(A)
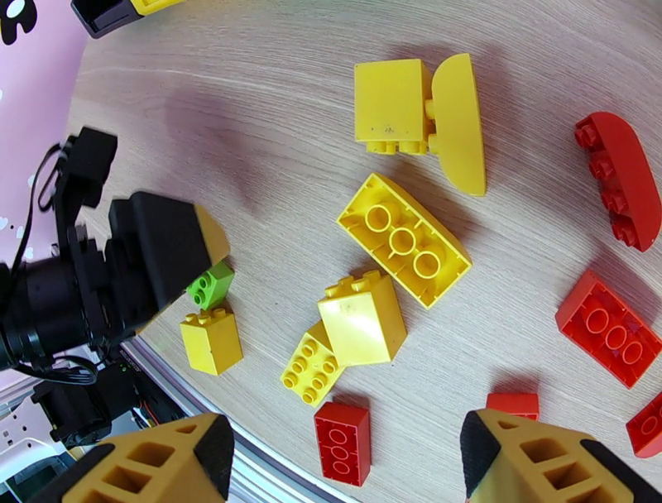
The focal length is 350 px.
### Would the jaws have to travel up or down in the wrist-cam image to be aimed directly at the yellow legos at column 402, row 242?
up

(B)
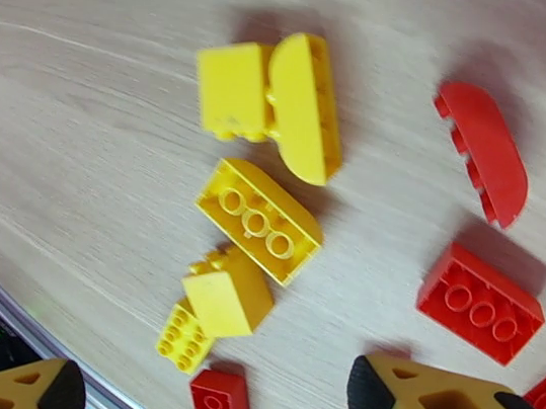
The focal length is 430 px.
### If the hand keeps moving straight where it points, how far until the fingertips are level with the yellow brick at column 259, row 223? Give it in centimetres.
12.0

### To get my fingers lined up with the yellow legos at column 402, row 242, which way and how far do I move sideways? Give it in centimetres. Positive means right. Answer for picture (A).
2.7

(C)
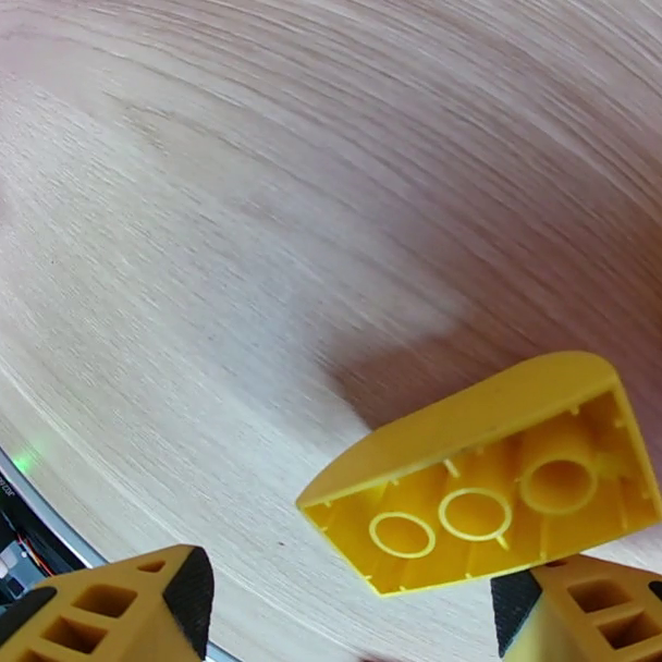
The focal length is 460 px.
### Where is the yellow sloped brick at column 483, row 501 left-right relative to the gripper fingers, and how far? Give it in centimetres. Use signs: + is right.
2.1

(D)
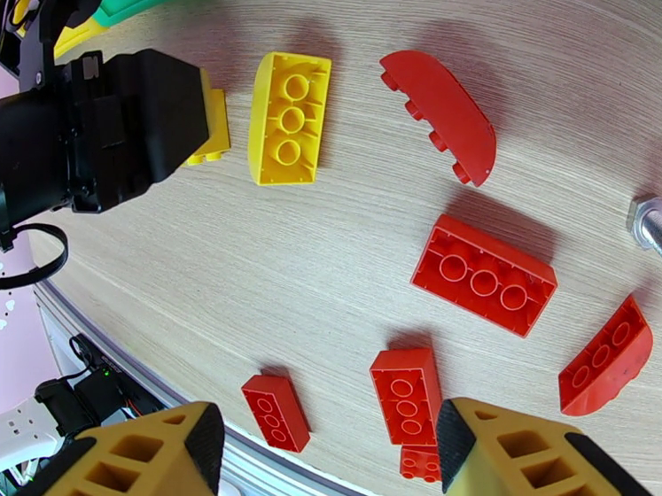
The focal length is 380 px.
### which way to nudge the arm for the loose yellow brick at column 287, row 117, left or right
left

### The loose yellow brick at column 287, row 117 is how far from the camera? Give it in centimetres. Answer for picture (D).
17.2

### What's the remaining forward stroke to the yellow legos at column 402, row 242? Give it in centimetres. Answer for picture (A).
9.5

